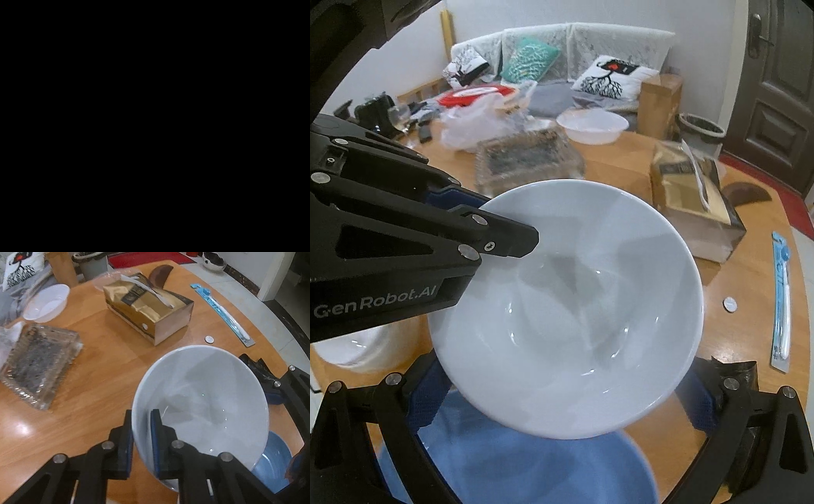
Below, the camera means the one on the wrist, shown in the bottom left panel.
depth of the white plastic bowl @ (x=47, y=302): 35 cm.
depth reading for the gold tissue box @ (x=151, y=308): 24 cm.
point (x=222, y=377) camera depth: 15 cm.
